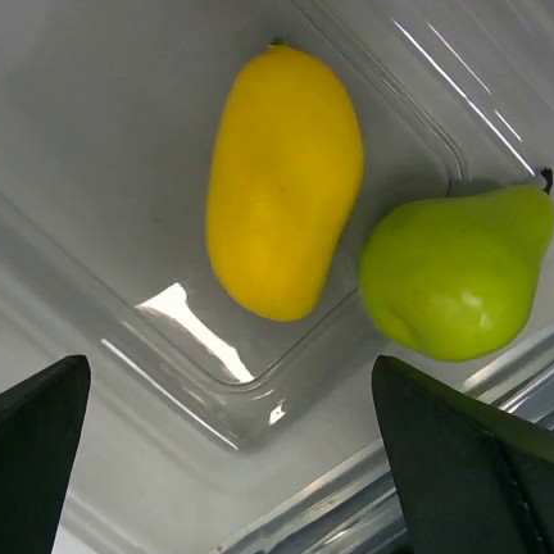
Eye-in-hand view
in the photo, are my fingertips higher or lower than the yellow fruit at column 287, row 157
The fingertips are lower in the photo.
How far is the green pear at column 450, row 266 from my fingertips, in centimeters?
The Euclidean distance from the gripper fingertips to the green pear at column 450, row 266 is 10.3 cm.
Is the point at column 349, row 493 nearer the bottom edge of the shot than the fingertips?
Yes.
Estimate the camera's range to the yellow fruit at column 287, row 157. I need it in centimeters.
In this image, the depth of the yellow fruit at column 287, row 157 is roughly 19.8 cm.
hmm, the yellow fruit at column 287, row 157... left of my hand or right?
Aligning the TCP with the yellow fruit at column 287, row 157 requires a shift to the right.
